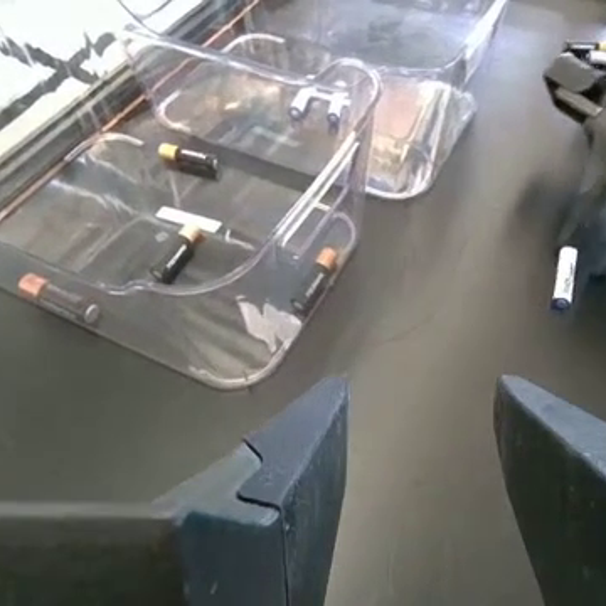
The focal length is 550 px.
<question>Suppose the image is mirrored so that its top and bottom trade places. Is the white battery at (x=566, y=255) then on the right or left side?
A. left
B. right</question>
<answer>B</answer>
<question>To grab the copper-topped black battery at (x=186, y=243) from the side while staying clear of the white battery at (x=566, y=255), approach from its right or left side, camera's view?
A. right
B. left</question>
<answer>B</answer>
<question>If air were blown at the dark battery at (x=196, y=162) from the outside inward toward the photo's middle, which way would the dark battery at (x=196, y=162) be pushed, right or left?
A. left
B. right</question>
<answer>B</answer>
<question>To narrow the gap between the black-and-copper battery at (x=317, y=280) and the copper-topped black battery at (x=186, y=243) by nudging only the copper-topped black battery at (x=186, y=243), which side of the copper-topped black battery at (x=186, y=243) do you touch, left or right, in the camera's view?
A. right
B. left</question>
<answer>B</answer>
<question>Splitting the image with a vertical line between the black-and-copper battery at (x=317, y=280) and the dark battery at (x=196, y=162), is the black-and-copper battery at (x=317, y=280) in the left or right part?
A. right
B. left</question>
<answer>A</answer>
